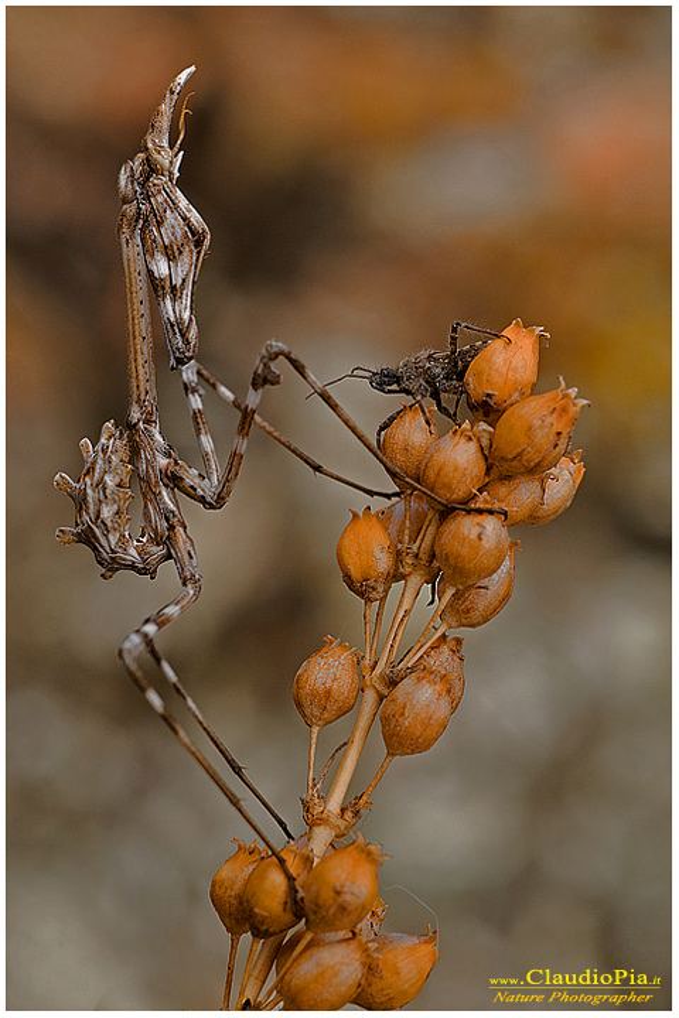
- Let me know the depth of the brown seed capsule @ (504, 371).
- The depth is 8.1 cm.
- Is pixel (392, 669) or is pixel (169, 301) the farther one from the camera?
- Pixel (169, 301).
- Estimate depth: the cluster of seed pods.
- I'd estimate 8.1 cm.
- Find the real distance, not the image one, between the cluster of seed pods @ (398, 682) and the brown seed capsule @ (504, 371).
- Somewhere around 2.2 cm.
- What is the distance between the camera and pixel (405, 721)?
- Estimated at 7.8 cm.
- Depth reading at pixel (481, 474)?
- The camera is 8.1 cm from pixel (481, 474).
- What's the as-the-crow-flies distance from pixel (405, 721) to pixel (481, 474)?
- It's about 1.7 cm.
- Give me the direct distance from pixel (392, 669) to pixel (169, 301).
- roughly 3.9 cm
